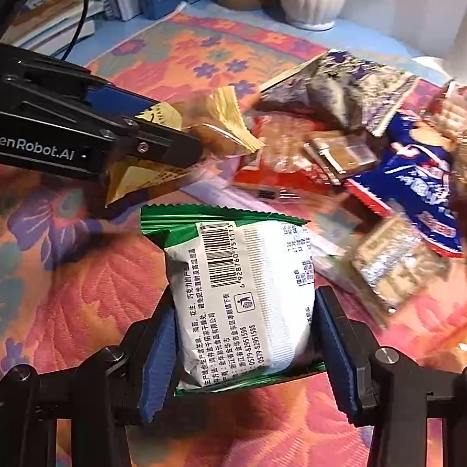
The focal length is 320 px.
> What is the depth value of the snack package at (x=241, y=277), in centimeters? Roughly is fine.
11 cm.
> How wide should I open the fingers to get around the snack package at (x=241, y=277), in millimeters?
49 mm.
